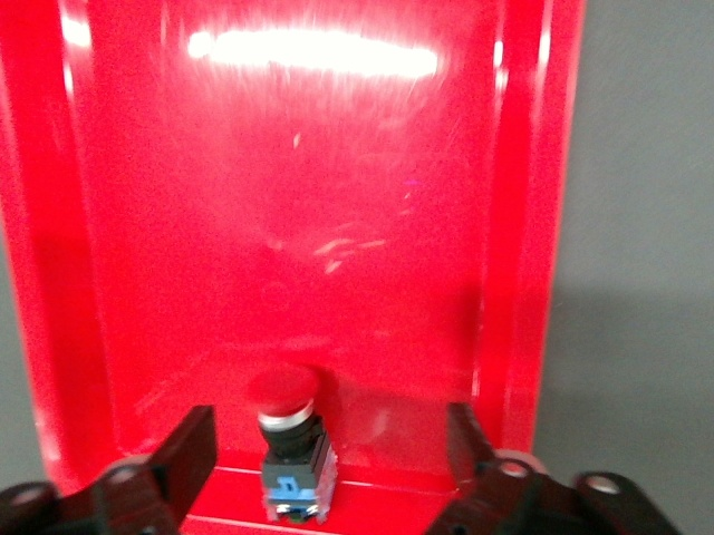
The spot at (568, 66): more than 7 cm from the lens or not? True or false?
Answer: true
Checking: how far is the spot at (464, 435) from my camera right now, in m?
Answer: 0.127 m
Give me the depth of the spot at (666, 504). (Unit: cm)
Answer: 22.9 cm
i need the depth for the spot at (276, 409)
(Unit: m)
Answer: 0.221 m
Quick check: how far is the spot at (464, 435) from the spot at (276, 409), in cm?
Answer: 12.1 cm
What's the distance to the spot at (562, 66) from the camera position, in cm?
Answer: 16.7 cm
